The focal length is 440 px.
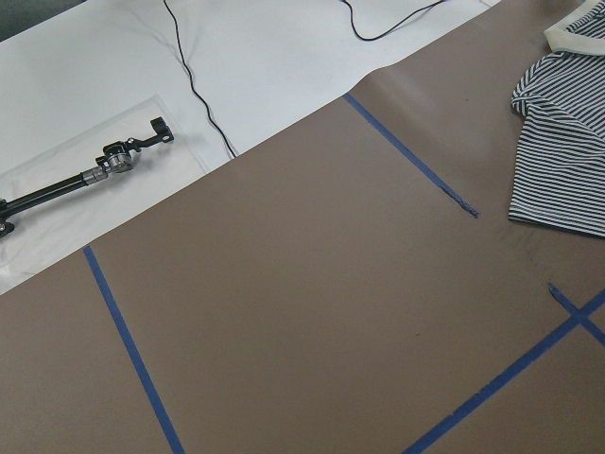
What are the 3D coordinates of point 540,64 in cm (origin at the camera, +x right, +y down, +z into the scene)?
(32.9, -22.8, 60.8)

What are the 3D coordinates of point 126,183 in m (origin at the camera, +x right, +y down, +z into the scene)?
(-0.291, -0.075, 0.725)

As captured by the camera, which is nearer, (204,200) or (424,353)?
(424,353)

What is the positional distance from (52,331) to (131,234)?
5.58 inches

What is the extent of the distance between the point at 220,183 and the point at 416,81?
0.310m

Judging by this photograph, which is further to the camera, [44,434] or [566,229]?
[566,229]

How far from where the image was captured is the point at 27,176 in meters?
0.754

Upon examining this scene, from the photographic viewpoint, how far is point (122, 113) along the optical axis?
0.803 metres

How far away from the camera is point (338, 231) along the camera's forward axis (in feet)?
1.718

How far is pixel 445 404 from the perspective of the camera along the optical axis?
42.1 cm

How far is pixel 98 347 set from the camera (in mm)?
488

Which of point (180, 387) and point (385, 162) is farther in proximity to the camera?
point (385, 162)

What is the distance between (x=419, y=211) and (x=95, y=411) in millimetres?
417

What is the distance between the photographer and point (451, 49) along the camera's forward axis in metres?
0.645

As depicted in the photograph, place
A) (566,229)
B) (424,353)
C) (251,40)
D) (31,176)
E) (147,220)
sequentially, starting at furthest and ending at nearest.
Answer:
(251,40), (31,176), (147,220), (566,229), (424,353)

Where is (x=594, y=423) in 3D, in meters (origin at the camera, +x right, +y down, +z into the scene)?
(0.266, 0.177, 0.399)

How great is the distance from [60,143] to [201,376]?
1.811ft

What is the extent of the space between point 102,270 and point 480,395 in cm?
44.3

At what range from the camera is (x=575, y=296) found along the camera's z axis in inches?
17.94

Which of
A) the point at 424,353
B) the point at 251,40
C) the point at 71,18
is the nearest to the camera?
the point at 424,353

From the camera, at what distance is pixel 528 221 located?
1.639 ft

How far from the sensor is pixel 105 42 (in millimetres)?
907

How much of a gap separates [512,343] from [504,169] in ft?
0.703
